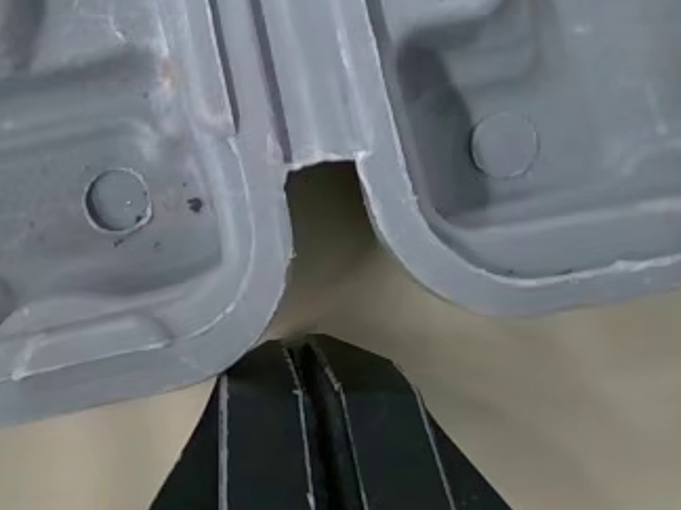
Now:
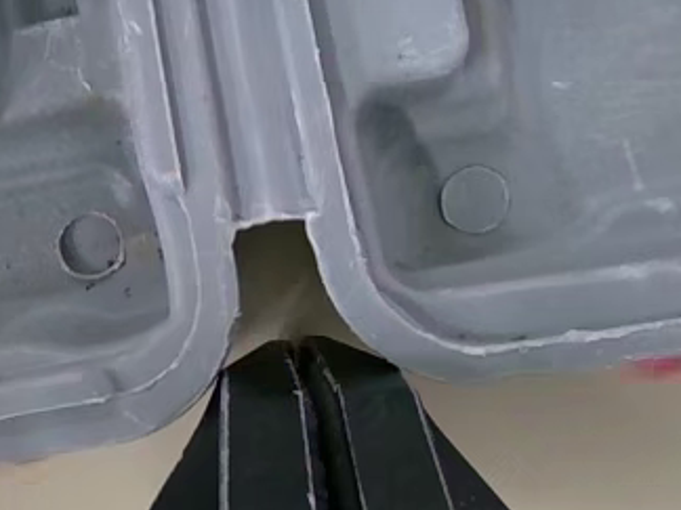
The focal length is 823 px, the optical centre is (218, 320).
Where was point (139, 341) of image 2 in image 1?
moved
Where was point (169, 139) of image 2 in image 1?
moved
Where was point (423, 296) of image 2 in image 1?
moved
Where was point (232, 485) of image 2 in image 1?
on the gripper
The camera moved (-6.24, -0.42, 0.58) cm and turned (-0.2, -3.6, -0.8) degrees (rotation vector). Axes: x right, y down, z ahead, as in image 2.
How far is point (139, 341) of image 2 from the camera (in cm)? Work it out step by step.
Match in image 1: it moved, so can't triangulate
Depth ≈ 8.2 cm
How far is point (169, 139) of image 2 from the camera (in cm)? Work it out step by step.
Match in image 1: it moved, so can't triangulate
Depth ≈ 8.2 cm
